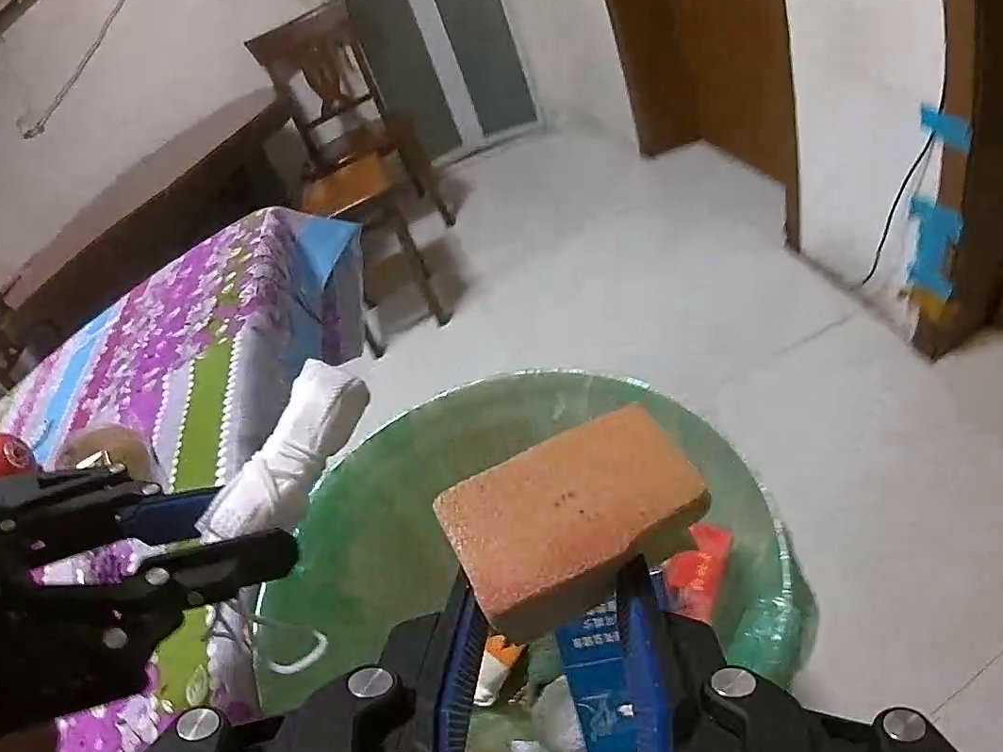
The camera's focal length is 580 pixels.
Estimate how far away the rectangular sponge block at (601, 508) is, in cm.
10.9
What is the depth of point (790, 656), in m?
0.187
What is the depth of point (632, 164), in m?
2.017
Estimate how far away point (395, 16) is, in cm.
188.2
